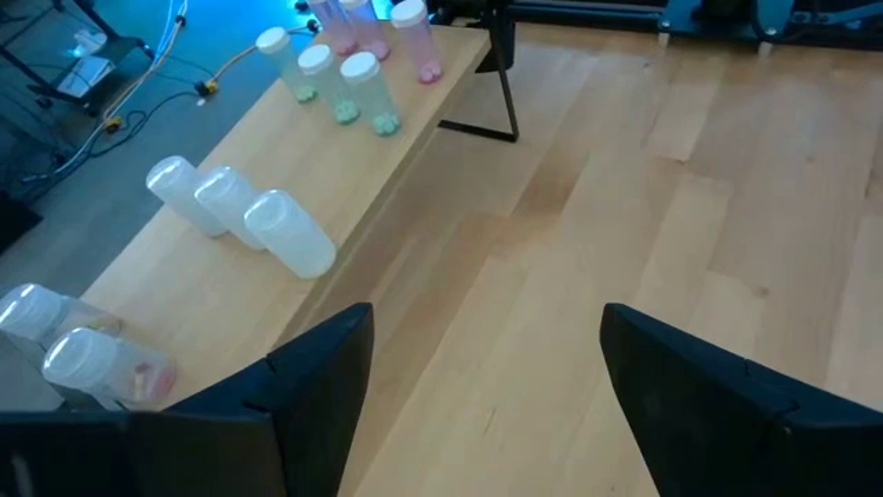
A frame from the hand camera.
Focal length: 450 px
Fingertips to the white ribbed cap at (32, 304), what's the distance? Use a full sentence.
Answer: The gap between the jaw tips and the white ribbed cap at (32, 304) is about 32.8 cm.
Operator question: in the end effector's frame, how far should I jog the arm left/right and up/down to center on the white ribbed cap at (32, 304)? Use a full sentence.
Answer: To center the white ribbed cap at (32, 304) on the tool axis, the gripper moves 27.7 cm to the left and 7.3 cm down.
